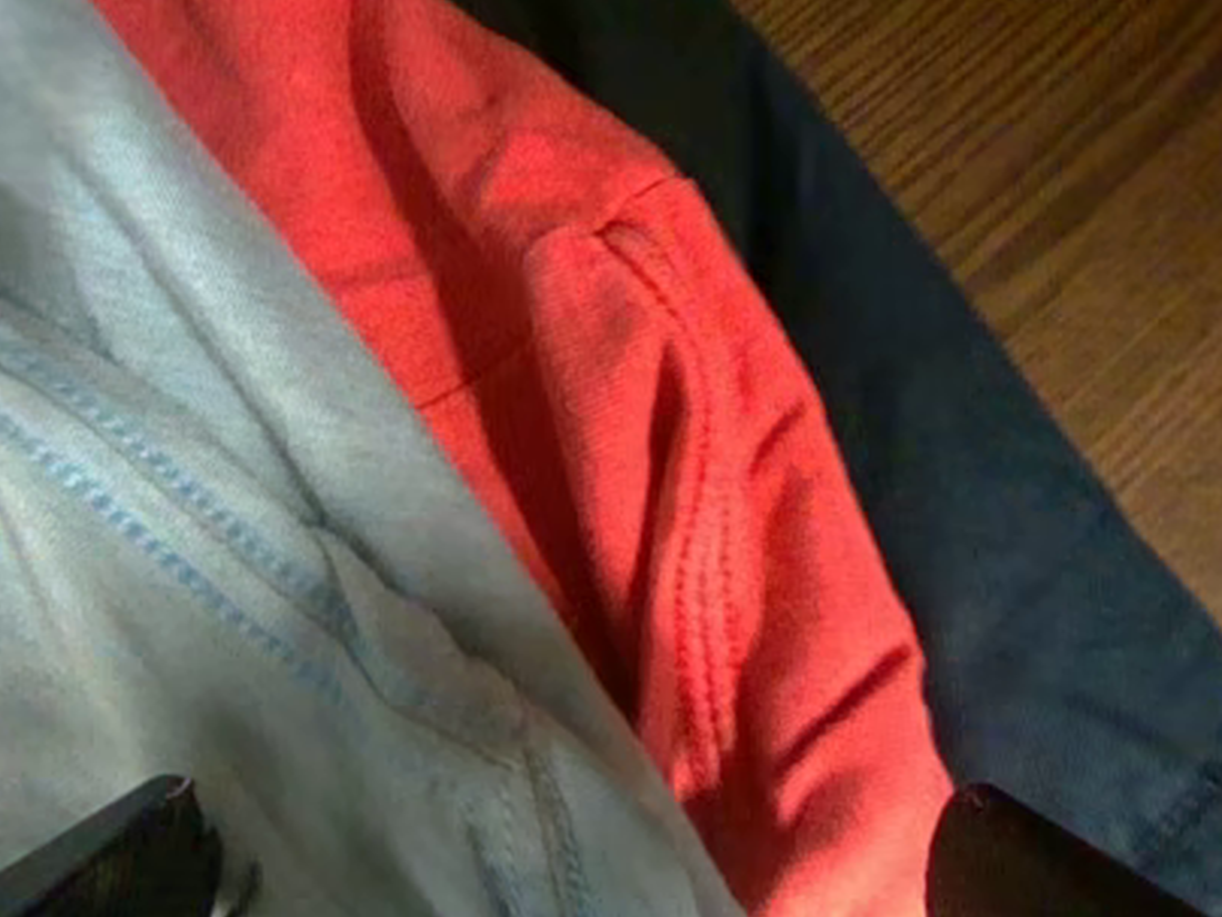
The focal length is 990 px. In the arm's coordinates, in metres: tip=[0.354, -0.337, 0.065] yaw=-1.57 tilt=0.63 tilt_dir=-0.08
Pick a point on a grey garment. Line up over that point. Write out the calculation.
Grey garment: at (55, 546)
Spot straight below the gripper: (562, 817)
Gap right in the picture ≈ -0.061 m
Gap up in the picture ≈ 0.030 m
Picture right, in the arm's axes = (cos(yaw), sin(yaw)) = (cos(-1.57), sin(-1.57)) = (0.001, -1.000)
Picture up, in the arm's axes = (-sin(yaw), cos(yaw)) = (1.000, 0.001)
Move = gap right * picture right + gap up * picture up = -0.061 * (0.001, -1.000) + 0.030 * (1.000, 0.001) = (0.030, 0.061) m
Target = tip + move = (0.354, -0.337) + (0.030, 0.061) = (0.384, -0.276) m
Distance to move = sqrt(0.030^2 + 0.061^2) = 0.068 m
Lined up already (within 0.02 m)? 0.068 >= 0.02, so no
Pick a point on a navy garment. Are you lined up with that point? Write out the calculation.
Navy garment: at (1105, 712)
Spot straight below the gripper: (562, 817)
Gap right in the picture ≈ 0.078 m
Gap up in the picture ≈ 0.010 m
Picture right, in the arm's axes = (cos(yaw), sin(yaw)) = (cos(-1.57), sin(-1.57)) = (0.001, -1.000)
Picture up, in the arm's axes = (-sin(yaw), cos(yaw)) = (1.000, 0.001)
Move = gap right * picture right + gap up * picture up = 0.078 * (0.001, -1.000) + 0.010 * (1.000, 0.001) = (0.010, -0.078) m
Target = tip + move = (0.354, -0.337) + (0.010, -0.078) = (0.364, -0.415) m
Distance to move = sqrt(0.010^2 + (-0.078)^2) = 0.079 m
Lined up (within 0.02 m)? 0.079 >= 0.02, so no
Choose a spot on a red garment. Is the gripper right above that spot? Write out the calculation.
Red garment: at (500, 231)
Spot straight below the gripper: (562, 817)
Gap right in the picture ≈ -0.008 m
Gap up in the picture ≈ 0.074 m
Picture right, in the arm's axes = (cos(yaw), sin(yaw)) = (cos(-1.57), sin(-1.57)) = (0.001, -1.000)
Picture up, in the arm's axes = (-sin(yaw), cos(yaw)) = (1.000, 0.001)
Move = gap right * picture right + gap up * picture up = -0.008 * (0.001, -1.000) + 0.074 * (1.000, 0.001) = (0.074, 0.008) m
Target = tip + move = (0.354, -0.337) + (0.074, 0.008) = (0.428, -0.329) m
Distance to move = sqrt(0.074^2 + 0.008^2) = 0.074 m
Lined up (within 0.02 m)? 0.074 >= 0.02, so no
